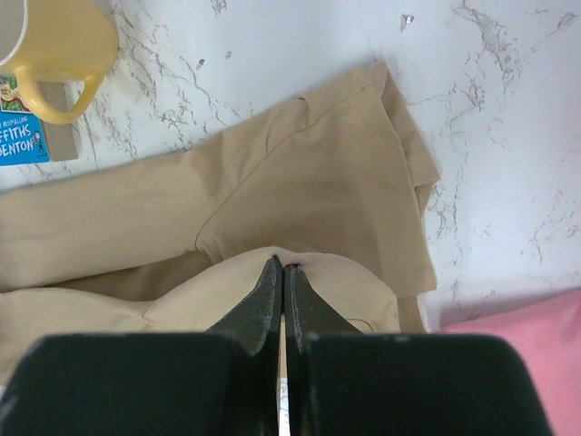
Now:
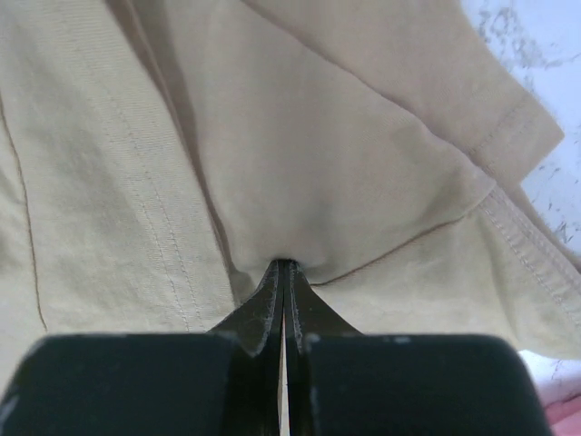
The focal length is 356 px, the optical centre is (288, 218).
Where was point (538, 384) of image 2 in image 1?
[444, 305]
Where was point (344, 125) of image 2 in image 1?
[322, 121]
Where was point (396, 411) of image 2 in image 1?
on the gripper
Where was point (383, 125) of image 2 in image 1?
[338, 122]
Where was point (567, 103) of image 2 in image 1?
[422, 121]
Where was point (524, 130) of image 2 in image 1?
[402, 130]
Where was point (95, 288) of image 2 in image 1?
[203, 190]
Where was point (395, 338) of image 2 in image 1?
on the gripper
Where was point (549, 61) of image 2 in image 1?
[410, 102]
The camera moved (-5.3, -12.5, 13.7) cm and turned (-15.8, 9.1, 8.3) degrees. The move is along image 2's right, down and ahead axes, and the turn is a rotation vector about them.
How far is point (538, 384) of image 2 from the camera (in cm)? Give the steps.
Match in image 1: (444, 305)
Lens distortion: small
With the camera's turn undone = (444, 305) rotated by (15.8, -9.1, -8.3) degrees = (381, 186)
Parallax in y = 186 − 384 = -198 px
Pixels from centre = 186 − 218 = -32 px
Depth = (focal length × move down − pixels from centre × move ahead) / parallax = (356 × (-12.5) − (-32) × 13.7) / (-198) = (-4450 − (-438.4)) / (-198) = -4011.6 / (-198) = 20.3 cm
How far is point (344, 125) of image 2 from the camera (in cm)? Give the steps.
Match in image 1: (322, 121)
Lens distortion: small
With the camera's turn undone = (322, 121) rotated by (15.8, -9.1, -8.3) degrees = (242, 4)
Parallax in y = 4 − 125 = -121 px
Pixels from centre = 4 − 218 = -214 px
Depth = (focal length × move down − pixels from centre × move ahead) / parallax = (356 × (-12.5) − (-214) × 13.7) / (-121) = (-4450 − (-2931.8)) / (-121) = -1518.2 / (-121) = 12.5 cm
